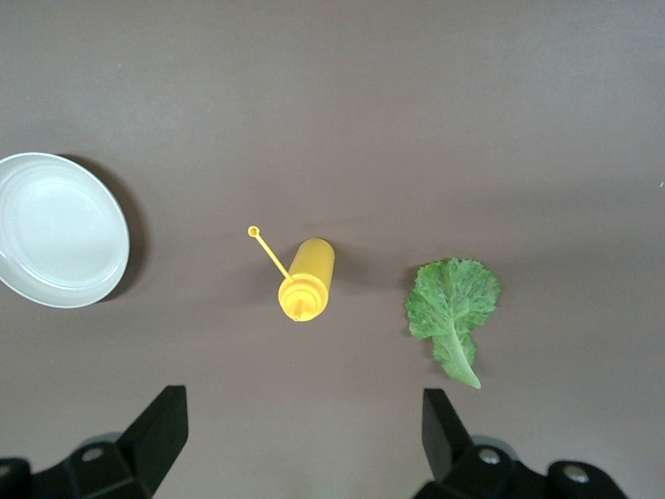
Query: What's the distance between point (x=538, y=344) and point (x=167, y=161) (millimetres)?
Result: My estimate is 529 millimetres.
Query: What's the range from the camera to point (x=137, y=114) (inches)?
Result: Somewhere near 18.7 inches.
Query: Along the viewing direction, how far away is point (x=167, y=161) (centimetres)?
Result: Somewhere near 48.7 centimetres.
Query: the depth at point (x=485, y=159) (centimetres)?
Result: Roughly 46.7 centimetres from the viewpoint.
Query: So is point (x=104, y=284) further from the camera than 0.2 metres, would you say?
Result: yes
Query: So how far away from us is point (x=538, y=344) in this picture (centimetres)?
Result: That's 53.0 centimetres.
